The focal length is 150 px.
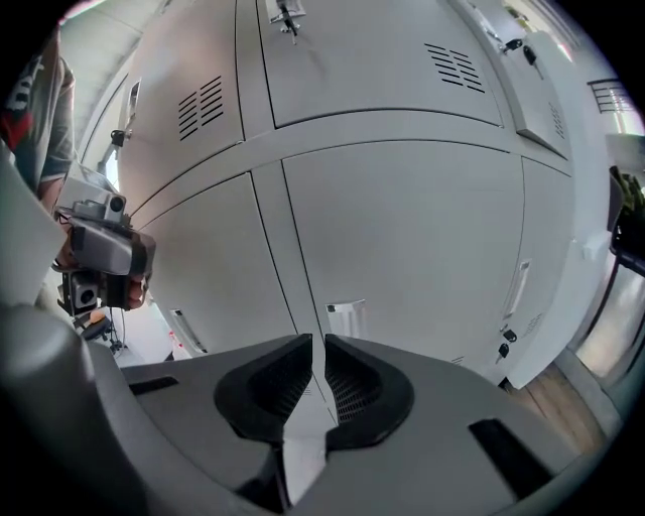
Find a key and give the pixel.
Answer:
(508, 336)

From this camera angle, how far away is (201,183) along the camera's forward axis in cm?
12.8

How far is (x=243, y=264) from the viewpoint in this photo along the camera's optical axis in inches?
6.16

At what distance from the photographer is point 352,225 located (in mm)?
132

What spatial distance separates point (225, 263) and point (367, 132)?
19.4 cm

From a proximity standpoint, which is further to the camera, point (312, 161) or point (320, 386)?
point (320, 386)

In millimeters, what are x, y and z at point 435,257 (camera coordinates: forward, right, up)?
(134, 117, 1)

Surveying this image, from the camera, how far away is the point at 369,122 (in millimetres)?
100

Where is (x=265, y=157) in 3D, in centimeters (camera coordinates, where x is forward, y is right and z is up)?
(11.7, -5.0, 9.0)

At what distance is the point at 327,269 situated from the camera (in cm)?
14.9

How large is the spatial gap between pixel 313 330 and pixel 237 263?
0.120 metres

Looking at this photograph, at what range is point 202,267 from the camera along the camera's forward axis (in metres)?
0.163

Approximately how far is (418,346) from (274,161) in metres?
0.280

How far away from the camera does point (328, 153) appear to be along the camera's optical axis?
113mm

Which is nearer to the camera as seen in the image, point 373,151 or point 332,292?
point 373,151

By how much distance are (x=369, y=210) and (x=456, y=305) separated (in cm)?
16.5

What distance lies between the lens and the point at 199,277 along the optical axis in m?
0.170

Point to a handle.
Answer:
(518, 288)

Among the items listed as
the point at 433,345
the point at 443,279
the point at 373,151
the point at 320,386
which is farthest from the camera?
the point at 320,386
